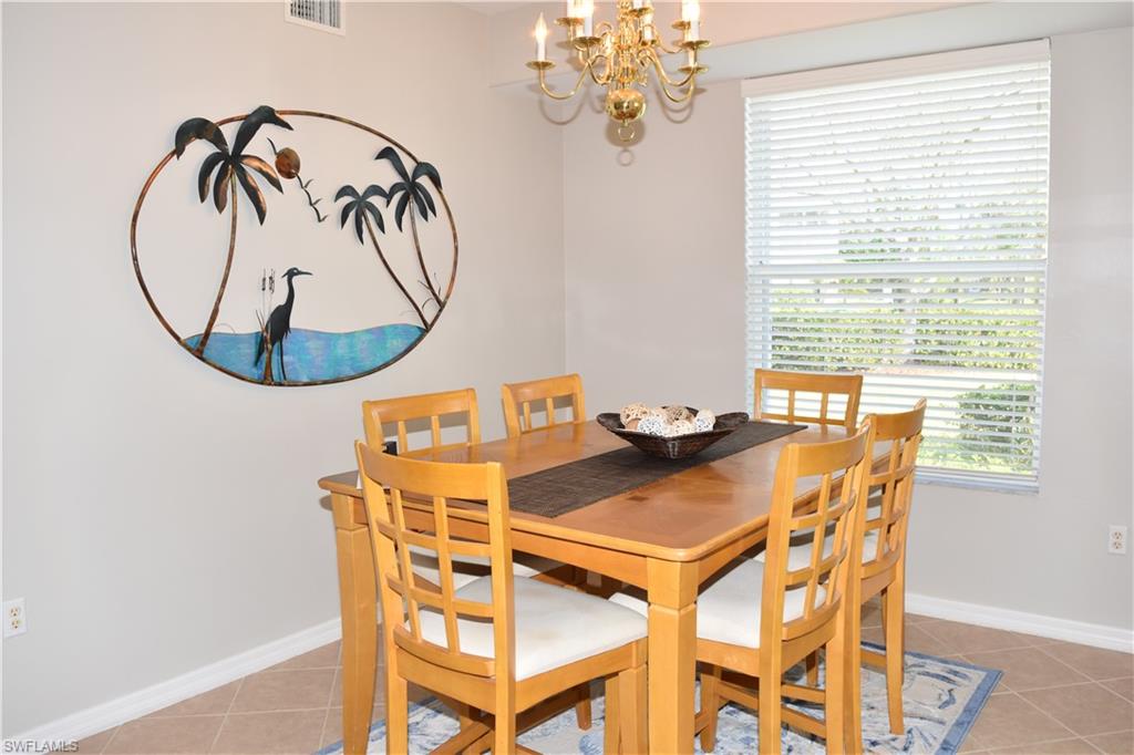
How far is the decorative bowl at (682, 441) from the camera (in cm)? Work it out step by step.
Endpoints: (596, 420), (748, 420)
True size: about 46.2 cm
Size in pixels = 748 - 596 = 152 px
Focal length: about 850 px
Distance from the camera = focal length * true size / size in pixels = 850 * 46.2 / 152 = 258.4 cm
